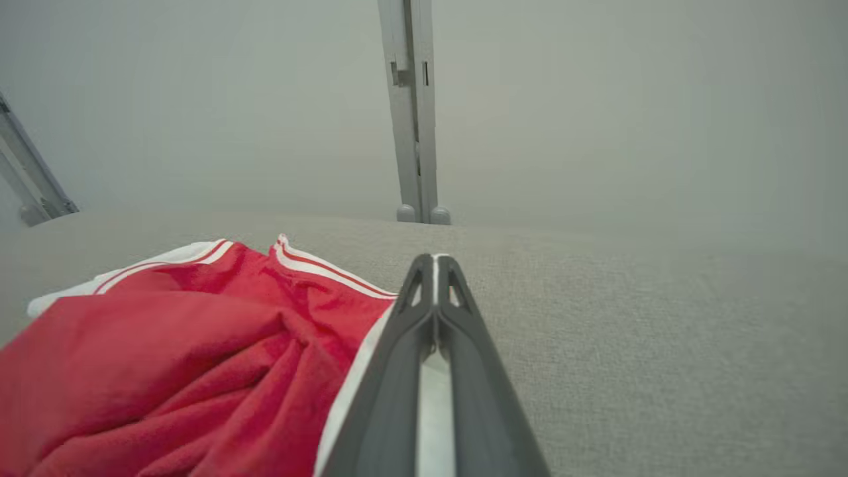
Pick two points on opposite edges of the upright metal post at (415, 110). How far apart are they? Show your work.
Real size: about 7.9 cm
Edge pixels: (391, 113), (435, 109)
Size in pixels = sqrt((435 - 391)^2 + (113 - 109)^2) = 44 px
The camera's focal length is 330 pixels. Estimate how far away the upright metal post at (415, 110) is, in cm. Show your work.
Depth = focal length * real size / size in pixels = 330 * 7.9 / 44 = 59.2 cm
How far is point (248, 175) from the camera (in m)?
0.707
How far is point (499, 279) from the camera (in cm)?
27.9
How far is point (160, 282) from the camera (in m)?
0.226
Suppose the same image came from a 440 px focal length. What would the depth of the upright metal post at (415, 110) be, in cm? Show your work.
Depth = focal length * real size / size in pixels = 440 * 7.9 / 44 = 79.0 cm
